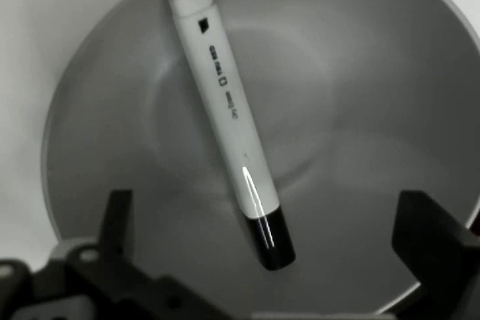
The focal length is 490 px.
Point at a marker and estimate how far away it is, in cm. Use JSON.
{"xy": [198, 24], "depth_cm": 16.6}
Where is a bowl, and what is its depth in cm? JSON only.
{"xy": [363, 61], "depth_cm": 21.4}
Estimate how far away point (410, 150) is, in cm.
21.7
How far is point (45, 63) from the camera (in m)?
0.223
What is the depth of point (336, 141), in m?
0.235
